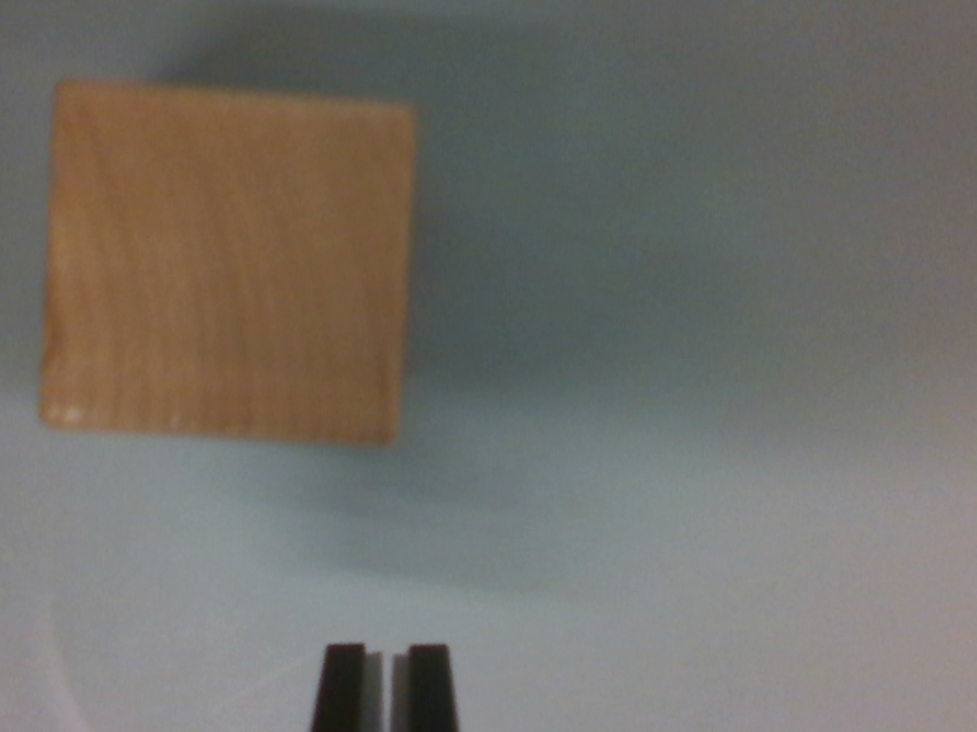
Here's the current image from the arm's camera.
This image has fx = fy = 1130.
<question>teleop here, will the light wooden cube at column 229, row 264 fit between the pads at 3 cm open? (yes/no)</question>
<answer>no</answer>
